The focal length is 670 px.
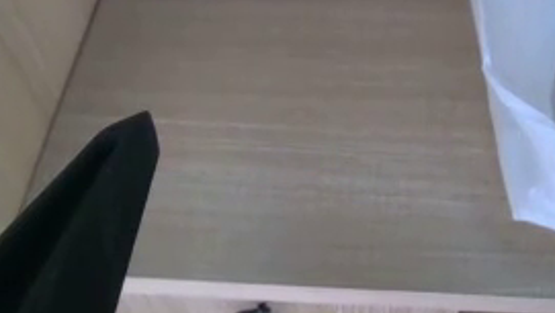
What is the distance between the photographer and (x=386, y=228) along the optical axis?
0.455 m

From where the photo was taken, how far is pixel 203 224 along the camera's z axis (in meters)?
0.470

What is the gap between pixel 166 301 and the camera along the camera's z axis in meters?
0.486

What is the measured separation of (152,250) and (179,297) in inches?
1.47

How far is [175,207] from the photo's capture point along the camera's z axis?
1.574 feet

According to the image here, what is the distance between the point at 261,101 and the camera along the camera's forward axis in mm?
525

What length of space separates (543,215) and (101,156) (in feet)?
1.211

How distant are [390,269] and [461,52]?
0.659 ft

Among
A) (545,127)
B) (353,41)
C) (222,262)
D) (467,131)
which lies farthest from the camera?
(353,41)

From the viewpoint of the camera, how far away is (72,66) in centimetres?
56.1

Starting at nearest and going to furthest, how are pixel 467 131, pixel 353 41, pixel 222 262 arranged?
pixel 222 262 < pixel 467 131 < pixel 353 41

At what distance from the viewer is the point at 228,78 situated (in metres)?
0.541

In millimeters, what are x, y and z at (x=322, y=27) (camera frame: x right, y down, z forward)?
(37, -106, 565)

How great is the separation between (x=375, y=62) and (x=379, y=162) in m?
0.096

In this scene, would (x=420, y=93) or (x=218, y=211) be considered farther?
(x=420, y=93)

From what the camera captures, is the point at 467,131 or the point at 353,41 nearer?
the point at 467,131

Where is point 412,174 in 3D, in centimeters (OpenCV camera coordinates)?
(9.5, 1.4, 47.7)

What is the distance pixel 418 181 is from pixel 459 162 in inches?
1.33

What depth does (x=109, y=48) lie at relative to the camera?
56.9 cm

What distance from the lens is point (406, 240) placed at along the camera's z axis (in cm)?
44.9

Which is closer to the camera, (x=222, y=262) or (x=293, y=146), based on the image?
(x=222, y=262)

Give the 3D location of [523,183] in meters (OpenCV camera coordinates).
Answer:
(0.157, 0.018, 0.427)

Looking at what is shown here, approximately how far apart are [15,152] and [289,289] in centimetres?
20.7
